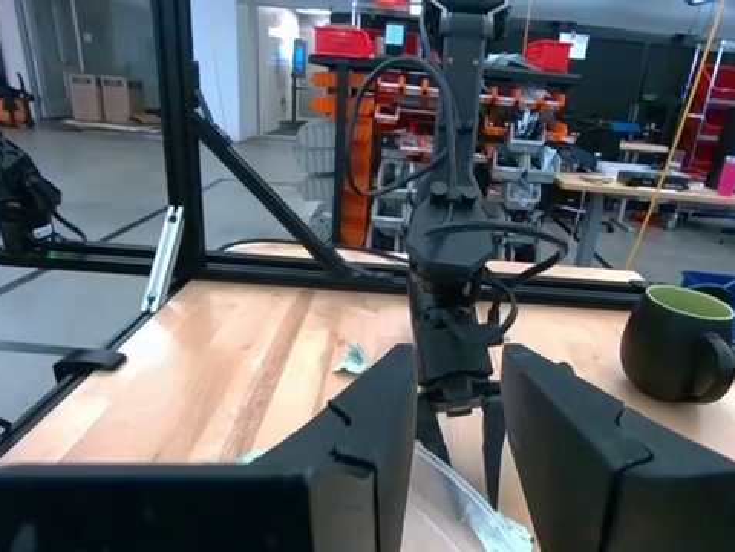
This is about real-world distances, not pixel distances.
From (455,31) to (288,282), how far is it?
1.362 ft

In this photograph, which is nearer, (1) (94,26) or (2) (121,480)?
(2) (121,480)

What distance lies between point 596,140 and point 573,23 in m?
1.35

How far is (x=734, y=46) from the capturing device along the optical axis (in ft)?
13.29

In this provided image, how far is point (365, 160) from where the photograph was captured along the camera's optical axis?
8.072 feet

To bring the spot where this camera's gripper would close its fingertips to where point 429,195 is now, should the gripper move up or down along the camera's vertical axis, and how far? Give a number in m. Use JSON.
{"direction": "up", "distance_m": 0.084}

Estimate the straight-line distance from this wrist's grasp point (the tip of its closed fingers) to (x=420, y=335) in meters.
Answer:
0.29

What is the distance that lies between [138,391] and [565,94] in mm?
2144

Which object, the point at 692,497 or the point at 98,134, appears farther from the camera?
the point at 98,134

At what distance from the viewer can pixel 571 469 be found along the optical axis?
0.07 meters

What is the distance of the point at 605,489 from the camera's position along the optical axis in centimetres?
5.9

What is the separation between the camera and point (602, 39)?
160.52 inches

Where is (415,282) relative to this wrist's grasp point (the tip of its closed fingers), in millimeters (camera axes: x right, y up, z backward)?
(22, 13, -309)

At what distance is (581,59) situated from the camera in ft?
13.61

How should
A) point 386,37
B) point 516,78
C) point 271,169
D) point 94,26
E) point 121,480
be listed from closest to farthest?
point 121,480 < point 516,78 < point 386,37 < point 271,169 < point 94,26

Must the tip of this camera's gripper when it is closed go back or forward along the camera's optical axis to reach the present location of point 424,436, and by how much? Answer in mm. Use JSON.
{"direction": "forward", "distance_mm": 263}

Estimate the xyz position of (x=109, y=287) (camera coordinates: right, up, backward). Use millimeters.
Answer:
(-1358, -61, -2725)

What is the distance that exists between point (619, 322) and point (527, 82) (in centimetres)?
169.5

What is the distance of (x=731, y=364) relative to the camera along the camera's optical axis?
16.66 inches

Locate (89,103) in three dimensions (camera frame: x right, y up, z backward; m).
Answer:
(-3.011, 1.876, -5.623)

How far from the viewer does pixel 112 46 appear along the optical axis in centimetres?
545.1

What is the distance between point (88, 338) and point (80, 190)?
7.264 feet

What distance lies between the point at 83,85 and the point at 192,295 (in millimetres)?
5979

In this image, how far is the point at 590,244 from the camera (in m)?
2.57

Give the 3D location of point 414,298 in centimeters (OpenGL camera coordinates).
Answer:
(4.1, -1.9, -42.7)

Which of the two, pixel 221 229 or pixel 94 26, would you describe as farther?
pixel 94 26

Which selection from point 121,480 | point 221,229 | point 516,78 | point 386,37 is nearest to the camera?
point 121,480
